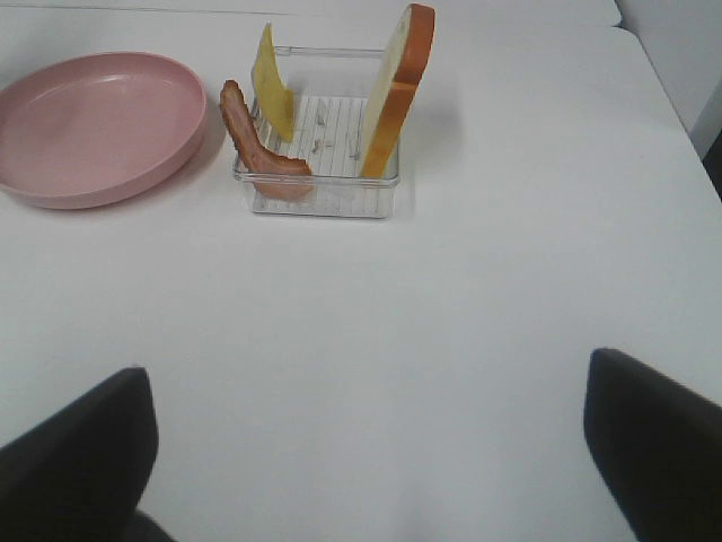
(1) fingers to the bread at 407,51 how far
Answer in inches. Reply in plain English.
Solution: Straight-line range from the fingertips to the bread at 407,51: 13.6 inches.
